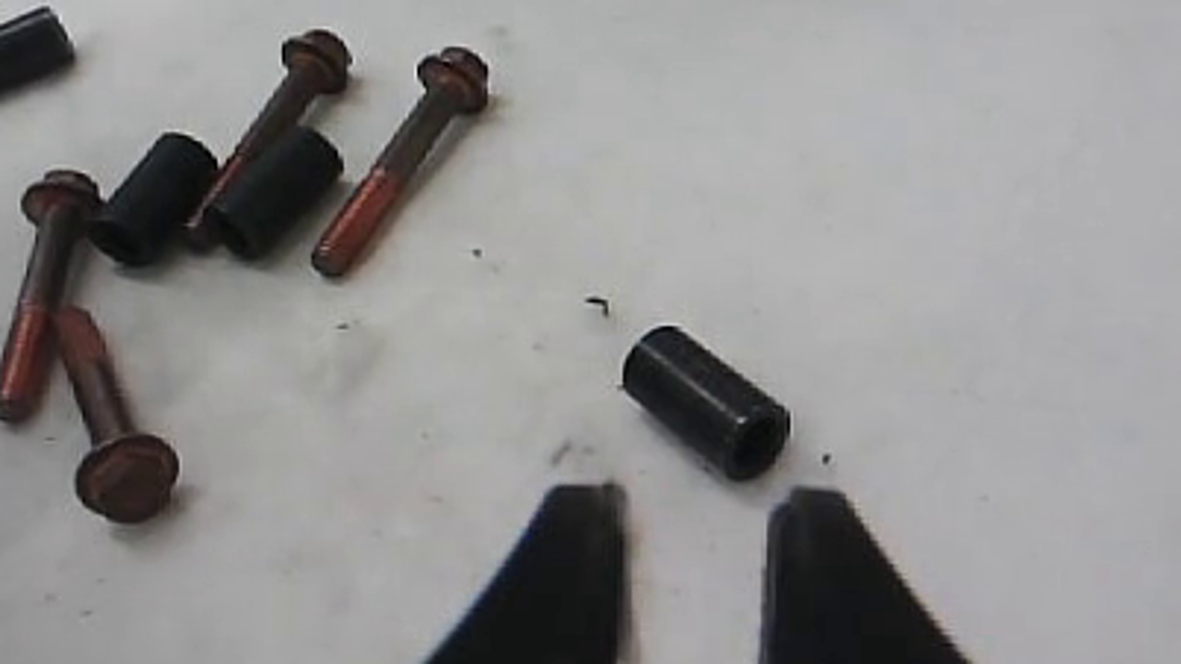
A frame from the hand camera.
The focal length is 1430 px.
depth from camera for the lone sleeve at (709,401)
roughly 28.3 centimeters
Report the longest visible dimension of the lone sleeve at (709,401).
roughly 3.8 centimeters
I'd like to know the width of the lone sleeve at (709,401).
roughly 1.8 centimeters
